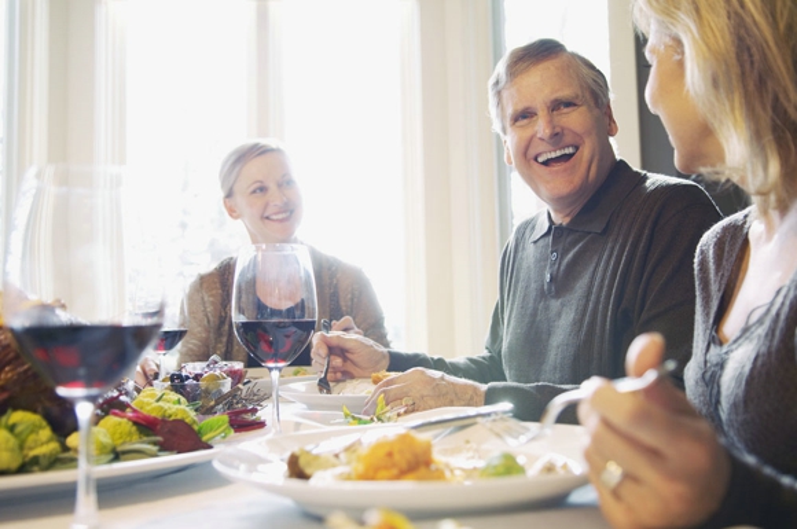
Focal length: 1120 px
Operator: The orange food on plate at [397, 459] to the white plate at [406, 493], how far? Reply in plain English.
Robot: ~6.0 cm
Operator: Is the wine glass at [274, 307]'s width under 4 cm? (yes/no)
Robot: No.
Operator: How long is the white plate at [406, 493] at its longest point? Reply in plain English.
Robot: That's around 26.8 cm.
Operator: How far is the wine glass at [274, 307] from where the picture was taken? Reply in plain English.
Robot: 117.0 cm.
